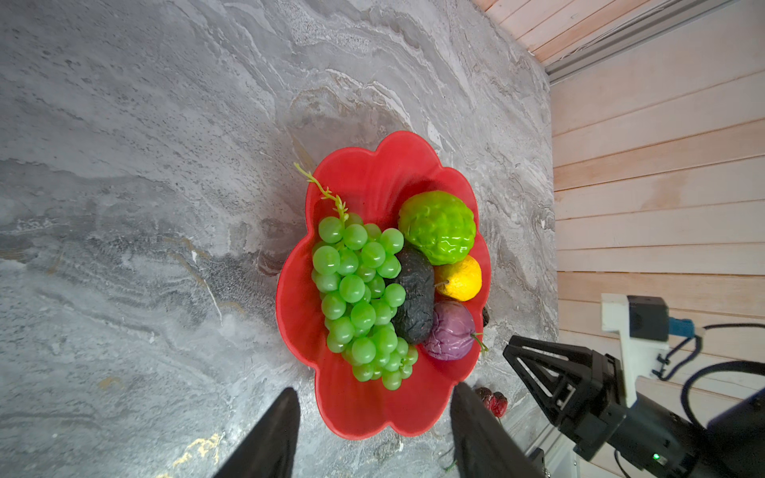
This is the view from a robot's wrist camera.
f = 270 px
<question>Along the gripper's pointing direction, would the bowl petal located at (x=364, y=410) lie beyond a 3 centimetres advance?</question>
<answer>yes</answer>
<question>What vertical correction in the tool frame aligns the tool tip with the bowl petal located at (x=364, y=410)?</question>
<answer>down by 12.0 centimetres</answer>
